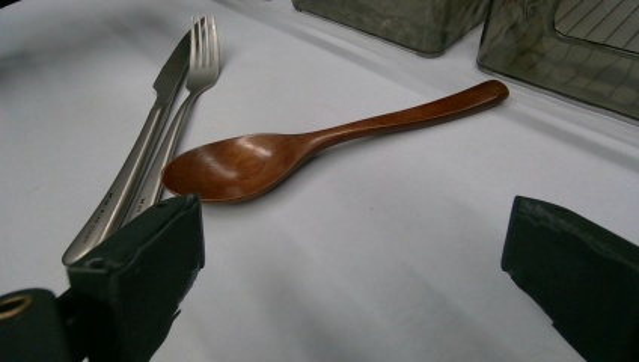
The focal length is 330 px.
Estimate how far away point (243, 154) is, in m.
0.16
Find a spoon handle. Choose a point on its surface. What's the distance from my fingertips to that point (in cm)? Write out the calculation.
Where the fingertips would meet: pixel (344, 206), depth ≈ 11.2 cm
Spoon handle: pixel (483, 95), depth ≈ 17.1 cm
Ahead = object depth − fingertip depth = 17.1 − 11.2 = 5.9 cm
Right of the fingertips ≈ 7.8 cm
Down from the fingertips ≈ -5.3 cm
Total distance = √(ahead² + right² + down²) = √(5.9² + 7.8² + (-5.3)²) = 11.1 cm
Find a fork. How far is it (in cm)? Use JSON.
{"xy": [202, 76], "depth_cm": 23.3}
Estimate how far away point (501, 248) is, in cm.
12.5
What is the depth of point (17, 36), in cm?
34.8
